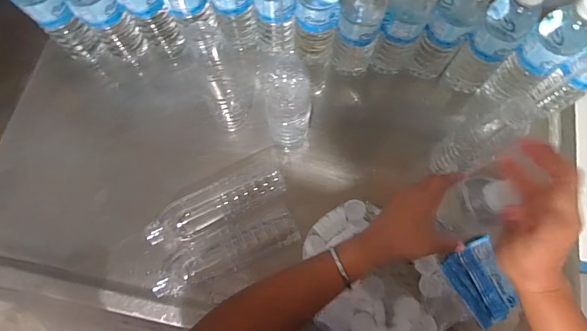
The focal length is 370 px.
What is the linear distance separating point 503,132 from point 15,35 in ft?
4.115

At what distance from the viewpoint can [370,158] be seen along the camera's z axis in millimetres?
635

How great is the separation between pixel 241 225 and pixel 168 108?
36.0 centimetres

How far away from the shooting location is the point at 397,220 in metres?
0.425

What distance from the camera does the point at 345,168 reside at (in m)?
0.629

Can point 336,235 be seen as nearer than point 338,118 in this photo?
Yes

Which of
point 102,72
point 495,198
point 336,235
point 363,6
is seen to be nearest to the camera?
point 495,198

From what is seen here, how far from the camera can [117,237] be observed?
2.072ft

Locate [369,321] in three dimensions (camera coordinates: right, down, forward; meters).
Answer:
(0.100, 0.204, 0.480)

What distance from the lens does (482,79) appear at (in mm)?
575

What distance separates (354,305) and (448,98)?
1.211 feet

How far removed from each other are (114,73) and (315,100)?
0.375m

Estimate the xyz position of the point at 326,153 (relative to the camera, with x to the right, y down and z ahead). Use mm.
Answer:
(57, -21, 624)

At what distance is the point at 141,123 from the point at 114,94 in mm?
72

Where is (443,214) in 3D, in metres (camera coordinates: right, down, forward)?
(0.176, 0.057, 0.430)

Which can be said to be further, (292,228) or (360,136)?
(360,136)

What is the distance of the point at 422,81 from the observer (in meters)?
0.621

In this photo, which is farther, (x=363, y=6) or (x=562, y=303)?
(x=363, y=6)

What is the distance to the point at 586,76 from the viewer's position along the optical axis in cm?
48.1

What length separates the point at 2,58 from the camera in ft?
3.410

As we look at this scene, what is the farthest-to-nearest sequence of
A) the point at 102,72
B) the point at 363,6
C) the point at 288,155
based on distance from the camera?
the point at 102,72, the point at 288,155, the point at 363,6

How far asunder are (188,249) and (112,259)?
0.355ft

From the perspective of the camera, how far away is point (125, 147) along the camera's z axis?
0.707 m
